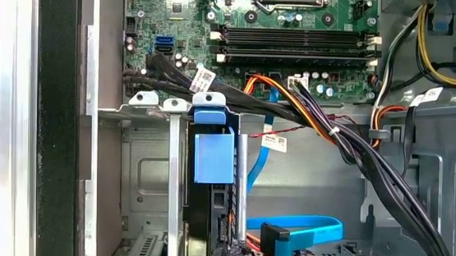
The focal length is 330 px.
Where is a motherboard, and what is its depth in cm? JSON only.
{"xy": [239, 6], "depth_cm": 31.0}
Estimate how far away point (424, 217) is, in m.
0.21
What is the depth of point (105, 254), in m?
0.25
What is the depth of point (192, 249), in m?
0.18
